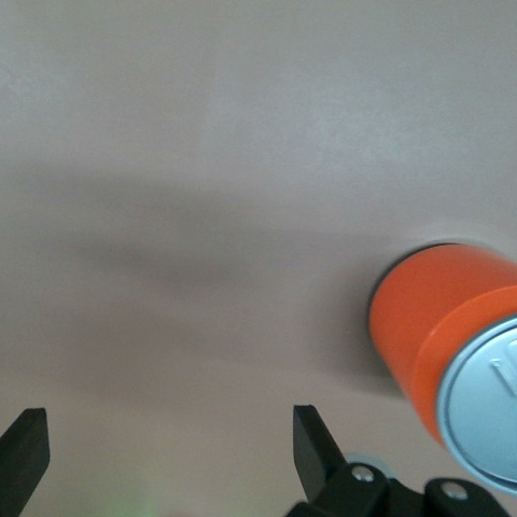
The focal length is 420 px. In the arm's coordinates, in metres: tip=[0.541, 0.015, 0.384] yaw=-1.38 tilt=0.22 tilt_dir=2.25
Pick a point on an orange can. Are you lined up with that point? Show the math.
Orange can: pixel (456, 312)
Spot straight below the gripper: (245, 241)
Offset right in the picture ≈ 0.191 m
Offset up in the picture ≈ -0.029 m
Picture right, in the arm's axes = (cos(yaw), sin(yaw)) = (cos(-1.38), sin(-1.38)) = (0.190, -0.982)
Picture up, in the arm's axes = (-sin(yaw), cos(yaw)) = (0.982, 0.190)
Move = offset right * picture right + offset up * picture up = 0.191 * (0.190, -0.982) + (-0.029) * (0.982, 0.190) = (0.008, -0.193) m
Goal = tip + move = (0.541, 0.015) + (0.008, -0.193) = (0.549, -0.178) m
Length of the move = sqrt(0.008^2 + (-0.193)^2) = 0.193 m
Lined up (within 0.02 m)? 0.193 >= 0.02, so no
